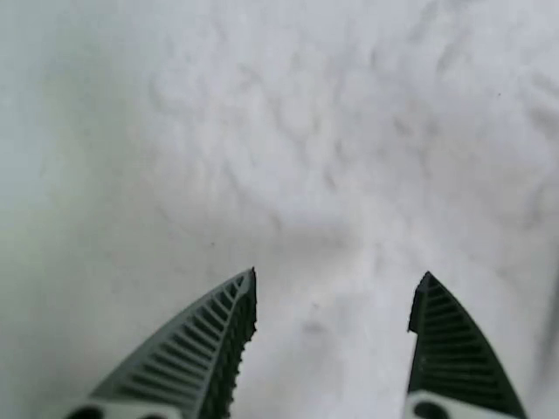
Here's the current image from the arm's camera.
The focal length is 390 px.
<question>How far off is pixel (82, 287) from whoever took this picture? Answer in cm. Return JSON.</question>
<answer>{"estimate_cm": 17.5}</answer>
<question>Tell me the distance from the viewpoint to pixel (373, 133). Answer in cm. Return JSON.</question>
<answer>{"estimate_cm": 15.8}</answer>
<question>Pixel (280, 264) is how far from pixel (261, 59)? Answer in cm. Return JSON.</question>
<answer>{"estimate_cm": 8.7}</answer>
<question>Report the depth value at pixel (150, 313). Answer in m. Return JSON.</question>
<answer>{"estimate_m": 0.169}</answer>
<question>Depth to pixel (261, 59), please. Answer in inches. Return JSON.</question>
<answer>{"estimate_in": 6.6}</answer>
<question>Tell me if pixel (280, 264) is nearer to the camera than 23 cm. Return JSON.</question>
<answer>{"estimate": true}</answer>
